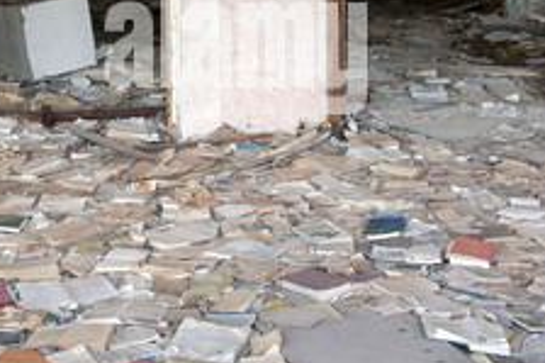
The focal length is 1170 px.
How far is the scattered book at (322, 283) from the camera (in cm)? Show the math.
Opposite edges: (284, 274), (357, 292)
Actual size ≈ 29.0 cm
Apparent size = √((357 − 284)² + (292 − 274)²) = 75 px
Depth = focal length × actual size / apparent size = 1170 × 29.0 / 75 = 452.4 cm
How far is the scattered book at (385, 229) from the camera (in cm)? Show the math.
Opposite edges: (362, 230), (408, 222)
Actual size ≈ 20.5 cm
Apparent size = √((408 − 362)² + (230 − 222)²) = 47 px
Depth = focal length × actual size / apparent size = 1170 × 20.5 / 47 = 510.3 cm
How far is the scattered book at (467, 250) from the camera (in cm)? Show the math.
Opposite edges: (446, 249), (495, 255)
Actual size ≈ 20.1 cm
Apparent size = √((495 − 446)² + (255 − 249)²) = 49 px
Depth = focal length × actual size / apparent size = 1170 × 20.1 / 49 = 479.9 cm
